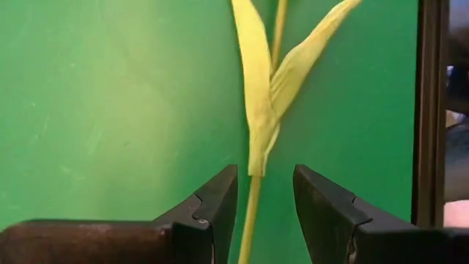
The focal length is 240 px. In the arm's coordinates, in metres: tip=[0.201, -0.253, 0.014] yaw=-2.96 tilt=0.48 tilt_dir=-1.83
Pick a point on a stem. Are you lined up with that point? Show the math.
Stem: pixel (254, 191)
Going straight down, the gripper lands at: (250, 174)
Gap right in the picture ≈ 0.003 m
Gap up in the picture ≈ -0.010 m
Picture right, in the arm's axes = (cos(yaw), sin(yaw)) = (cos(-2.96), sin(-2.96)) = (-0.984, -0.181)
Picture up, in the arm's axes = (-sin(yaw), cos(yaw)) = (0.181, -0.984)
Move = gap right × picture right + gap up × picture up = 0.003 × (-0.984, -0.181) + (-0.010) × (0.181, -0.984) = (-0.005, 0.009) m
Goal = tip + move = (0.201, -0.253) + (-0.005, 0.009) = (0.196, -0.244) m
Distance to move = √((-0.005)² + 0.009²) = 0.010 m
Lined up (within 0.02 m)? 0.010 < 0.02, so yes
